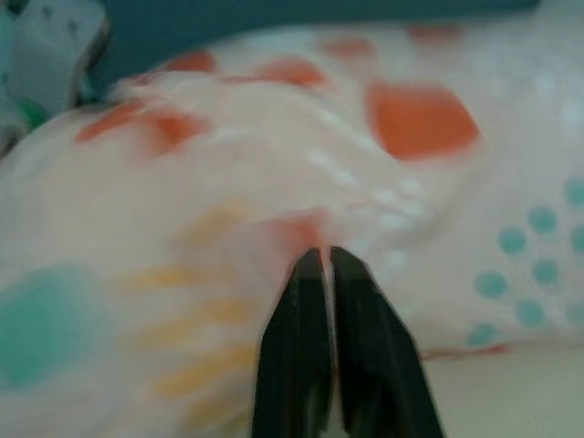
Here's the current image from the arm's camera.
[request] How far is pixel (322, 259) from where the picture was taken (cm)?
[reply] 9.2 centimetres
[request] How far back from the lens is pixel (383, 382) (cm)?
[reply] 6.5 centimetres
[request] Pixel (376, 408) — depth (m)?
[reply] 0.065 metres
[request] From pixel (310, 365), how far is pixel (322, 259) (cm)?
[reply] 3.0 centimetres
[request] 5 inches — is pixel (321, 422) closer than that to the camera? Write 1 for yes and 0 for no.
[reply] 1
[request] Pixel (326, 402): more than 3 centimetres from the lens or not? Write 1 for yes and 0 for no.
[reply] 1
